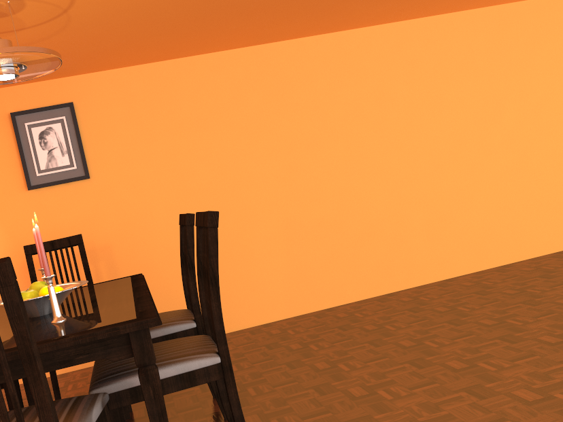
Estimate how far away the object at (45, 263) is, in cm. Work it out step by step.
Endpoints: (35, 213), (59, 327)
Real span ~ 33.3 cm
Span in the image = sqrt((59 - 35)**2 + (327 - 213)**2) = 116 px
Focal length ~ 600 px
Distance = focal length * real span / span in the image = 600 * 33.3 / 116 = 172.2 cm
